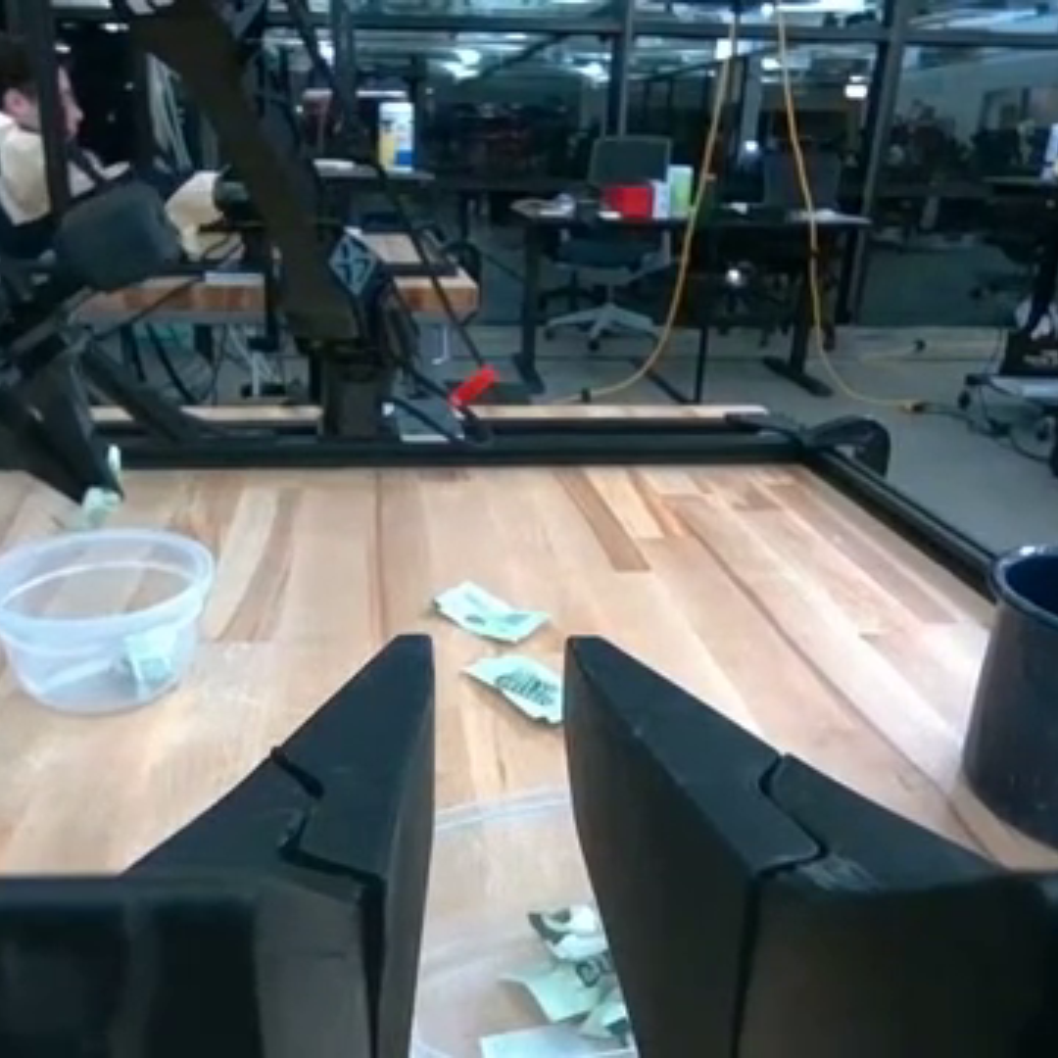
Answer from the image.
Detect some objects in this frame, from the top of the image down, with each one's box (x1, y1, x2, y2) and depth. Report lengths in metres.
black office chair: [544, 135, 670, 350]; 3.586 m
black office chair: [726, 147, 843, 350]; 3.619 m
black office chair: [970, 194, 1049, 300]; 4.151 m
clear plastic container: [411, 791, 635, 1058]; 0.342 m

